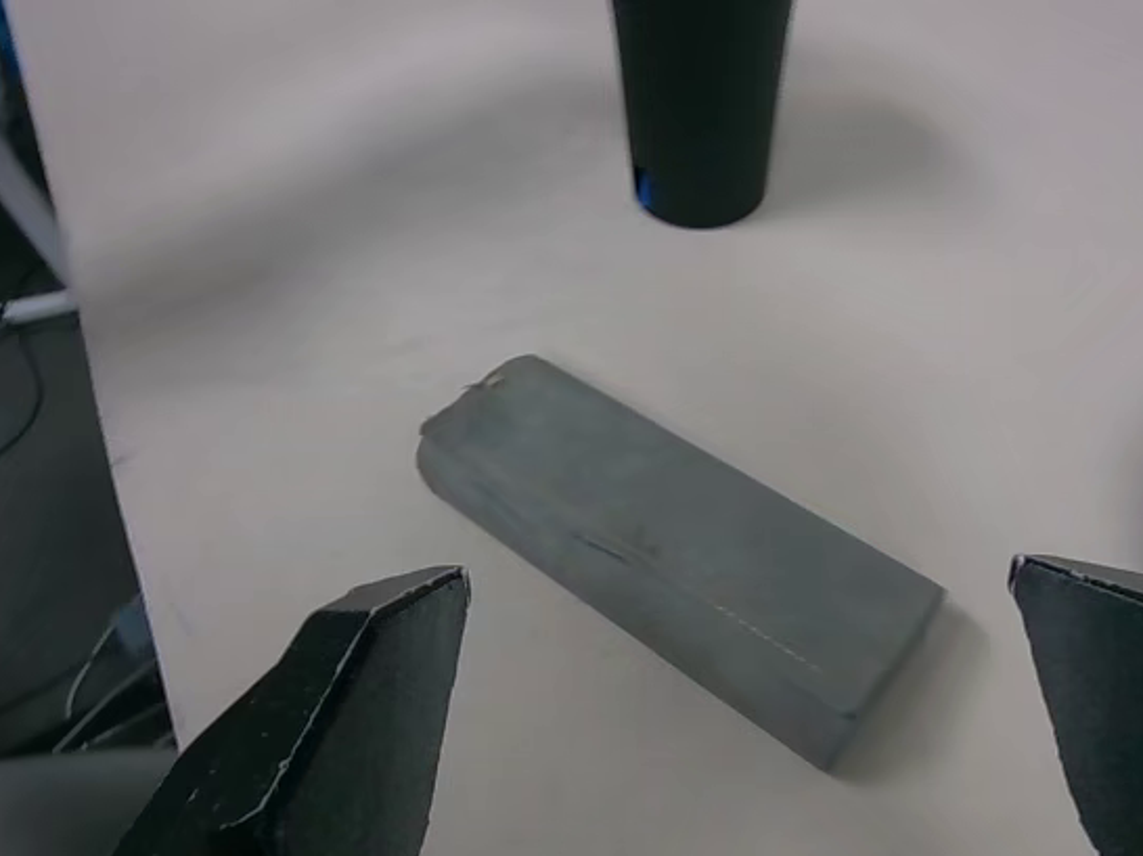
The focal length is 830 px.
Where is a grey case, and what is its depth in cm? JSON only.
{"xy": [760, 597], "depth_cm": 21.6}
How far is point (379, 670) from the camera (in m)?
0.076
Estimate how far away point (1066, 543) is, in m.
0.246
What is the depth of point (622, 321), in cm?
31.7
